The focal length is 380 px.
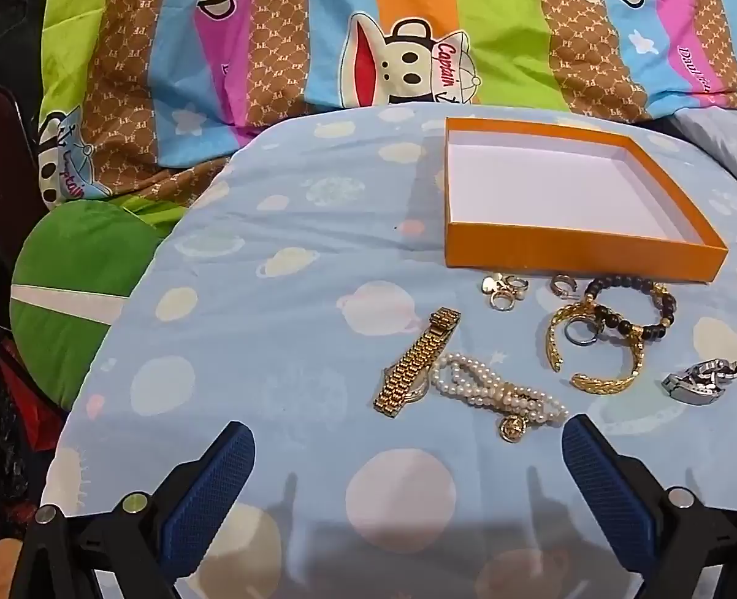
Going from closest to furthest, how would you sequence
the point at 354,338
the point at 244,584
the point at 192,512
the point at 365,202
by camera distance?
the point at 192,512 → the point at 244,584 → the point at 354,338 → the point at 365,202

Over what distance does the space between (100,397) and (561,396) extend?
0.275 m

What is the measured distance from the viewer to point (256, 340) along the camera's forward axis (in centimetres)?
21.5

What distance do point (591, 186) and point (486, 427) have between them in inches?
10.13

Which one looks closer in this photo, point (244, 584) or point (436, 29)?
point (244, 584)

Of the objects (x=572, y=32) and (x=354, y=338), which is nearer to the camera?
(x=354, y=338)

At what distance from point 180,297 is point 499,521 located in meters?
0.245

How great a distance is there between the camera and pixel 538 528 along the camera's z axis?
0.123 m

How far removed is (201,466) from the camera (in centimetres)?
8.3

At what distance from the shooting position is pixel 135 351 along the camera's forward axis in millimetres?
221

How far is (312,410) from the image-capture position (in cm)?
17.9

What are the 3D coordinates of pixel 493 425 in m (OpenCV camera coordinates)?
(0.057, 0.058, 0.161)

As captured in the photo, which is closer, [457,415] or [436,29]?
[457,415]

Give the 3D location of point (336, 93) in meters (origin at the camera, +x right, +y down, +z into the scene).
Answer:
(-0.055, -0.312, 0.515)

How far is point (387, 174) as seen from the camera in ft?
1.079

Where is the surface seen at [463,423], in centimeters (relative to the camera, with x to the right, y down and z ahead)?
(4.3, 5.7, 16.4)

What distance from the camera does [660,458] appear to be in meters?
0.128

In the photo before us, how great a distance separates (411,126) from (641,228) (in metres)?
0.276

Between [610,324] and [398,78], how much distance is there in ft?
1.520

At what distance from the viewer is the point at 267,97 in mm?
530

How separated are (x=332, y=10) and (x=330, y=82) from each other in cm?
12.8

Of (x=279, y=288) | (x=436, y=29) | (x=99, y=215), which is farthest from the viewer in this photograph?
(x=436, y=29)

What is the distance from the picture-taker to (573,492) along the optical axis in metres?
0.130
